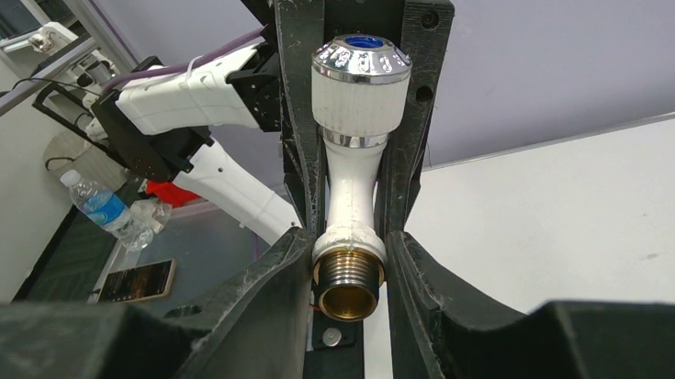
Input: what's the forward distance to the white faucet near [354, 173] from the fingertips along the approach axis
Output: Roughly 1.1 in ahead of the tips.
